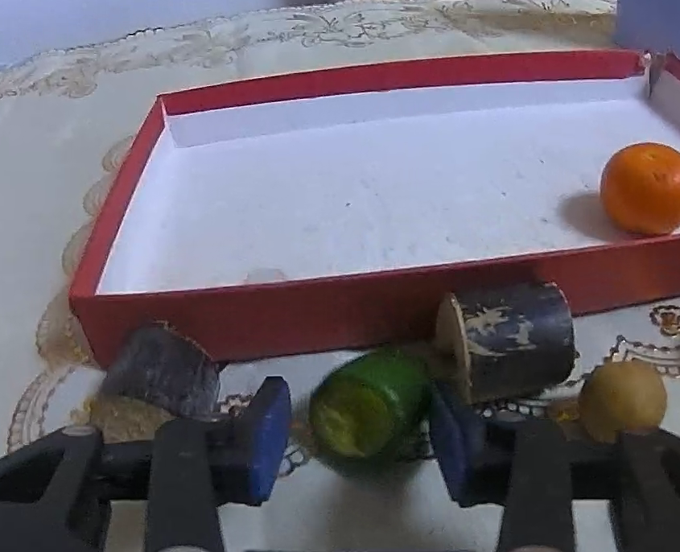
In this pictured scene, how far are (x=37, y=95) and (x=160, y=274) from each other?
33.8 centimetres

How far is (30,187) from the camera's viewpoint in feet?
1.08

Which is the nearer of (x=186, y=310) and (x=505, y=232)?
(x=186, y=310)

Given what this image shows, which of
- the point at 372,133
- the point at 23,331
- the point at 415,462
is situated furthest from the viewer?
the point at 372,133

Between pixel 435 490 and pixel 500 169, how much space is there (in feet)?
0.60

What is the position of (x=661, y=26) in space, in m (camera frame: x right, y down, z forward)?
(0.264, -0.203, 0.412)

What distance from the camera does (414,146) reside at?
12.27 inches

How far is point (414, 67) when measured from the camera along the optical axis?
331mm

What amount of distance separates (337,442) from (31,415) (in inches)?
4.34

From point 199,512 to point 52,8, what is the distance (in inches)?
36.76

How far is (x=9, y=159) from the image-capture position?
36.9 centimetres

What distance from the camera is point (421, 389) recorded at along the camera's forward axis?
15.8cm

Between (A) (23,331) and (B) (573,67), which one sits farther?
(B) (573,67)

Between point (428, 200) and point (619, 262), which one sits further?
point (428, 200)

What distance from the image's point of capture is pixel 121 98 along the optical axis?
1.419 ft

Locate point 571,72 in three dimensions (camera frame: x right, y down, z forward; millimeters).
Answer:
(143, -125, 337)

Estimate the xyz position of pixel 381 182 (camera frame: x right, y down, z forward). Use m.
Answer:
(0.020, -0.045, 0.286)

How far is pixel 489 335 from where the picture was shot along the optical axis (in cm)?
16.2

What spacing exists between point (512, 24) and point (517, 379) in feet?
1.51

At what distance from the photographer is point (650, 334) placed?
194mm

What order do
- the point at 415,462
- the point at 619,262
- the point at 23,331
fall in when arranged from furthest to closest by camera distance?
the point at 23,331, the point at 619,262, the point at 415,462

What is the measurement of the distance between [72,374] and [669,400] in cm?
20.5

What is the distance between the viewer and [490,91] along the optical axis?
0.34 metres
